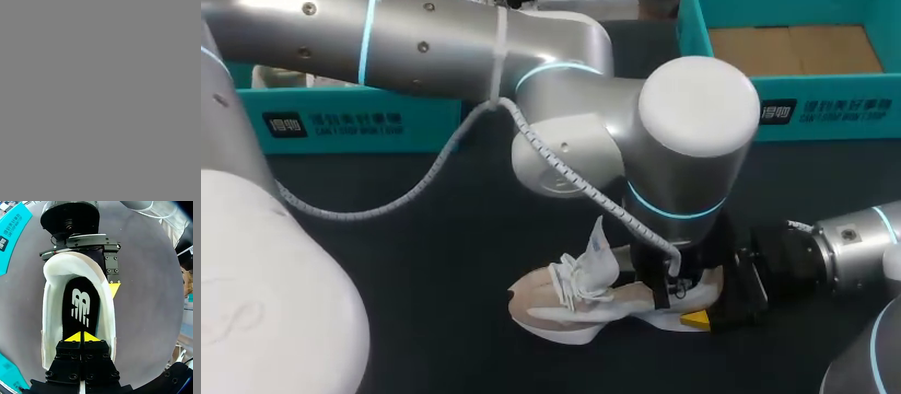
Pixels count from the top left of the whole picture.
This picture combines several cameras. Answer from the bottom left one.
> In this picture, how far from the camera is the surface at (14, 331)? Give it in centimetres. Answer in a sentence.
The distance from the camera to the surface at (14, 331) is 16.0 cm.
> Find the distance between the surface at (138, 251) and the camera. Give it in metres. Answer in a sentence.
The surface at (138, 251) is at a depth of 0.178 m.
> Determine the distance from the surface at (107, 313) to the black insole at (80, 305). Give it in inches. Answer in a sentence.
Taking depth into account, the surface at (107, 313) and the black insole at (80, 305) are 2.4 in apart.
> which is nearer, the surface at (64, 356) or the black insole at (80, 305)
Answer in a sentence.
Weighing the surface at (64, 356) against the black insole at (80, 305) for camera distance, the nearer is the surface at (64, 356).
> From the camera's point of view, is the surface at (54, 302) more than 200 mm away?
no
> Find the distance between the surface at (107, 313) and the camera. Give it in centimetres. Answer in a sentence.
The surface at (107, 313) sits 8.3 cm from the camera.
